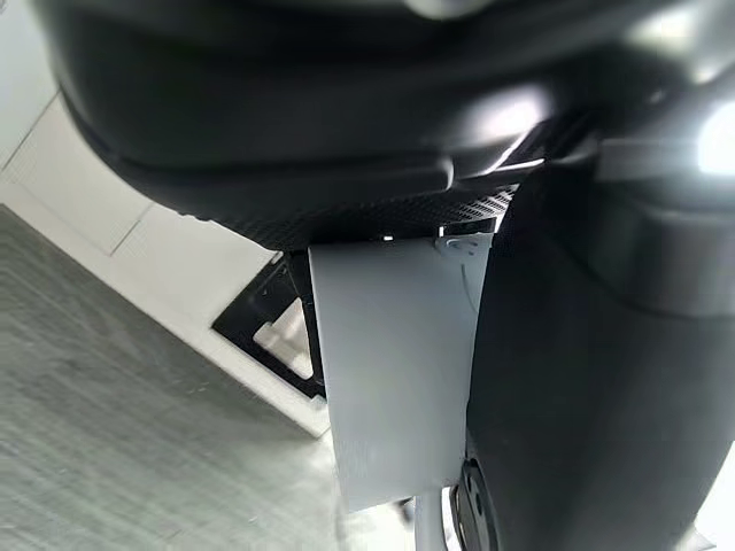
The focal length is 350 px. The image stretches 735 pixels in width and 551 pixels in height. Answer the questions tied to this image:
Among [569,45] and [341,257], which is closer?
[569,45]

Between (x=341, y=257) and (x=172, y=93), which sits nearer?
(x=172, y=93)

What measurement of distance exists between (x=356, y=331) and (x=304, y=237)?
2.7cm

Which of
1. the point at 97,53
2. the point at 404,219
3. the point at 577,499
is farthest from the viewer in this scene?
the point at 404,219

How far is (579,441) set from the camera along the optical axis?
0.059 meters

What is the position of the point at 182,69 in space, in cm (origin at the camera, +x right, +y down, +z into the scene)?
(-2.6, -2.8, 4.4)

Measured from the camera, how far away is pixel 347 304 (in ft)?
0.273

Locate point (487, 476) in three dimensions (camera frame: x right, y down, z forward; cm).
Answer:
(2.3, 4.2, 7.8)

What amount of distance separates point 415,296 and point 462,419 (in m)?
0.032

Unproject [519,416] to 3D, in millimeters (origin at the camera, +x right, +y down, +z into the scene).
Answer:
(27, 25, 69)

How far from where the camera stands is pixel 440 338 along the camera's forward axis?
8.5cm

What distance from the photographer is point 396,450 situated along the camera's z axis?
86mm

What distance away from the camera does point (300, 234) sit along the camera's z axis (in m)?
0.084

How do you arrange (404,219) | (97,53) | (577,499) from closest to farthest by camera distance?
(97,53) < (577,499) < (404,219)

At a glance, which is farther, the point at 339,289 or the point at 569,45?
the point at 339,289

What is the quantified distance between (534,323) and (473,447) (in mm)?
37

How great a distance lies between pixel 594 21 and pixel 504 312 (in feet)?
0.156

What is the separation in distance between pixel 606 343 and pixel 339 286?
0.055 meters

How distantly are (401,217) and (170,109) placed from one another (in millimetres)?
48

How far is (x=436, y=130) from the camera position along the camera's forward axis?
53mm

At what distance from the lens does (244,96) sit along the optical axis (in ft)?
0.153

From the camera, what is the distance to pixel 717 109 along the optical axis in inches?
1.92

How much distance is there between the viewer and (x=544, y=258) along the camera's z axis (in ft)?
0.201
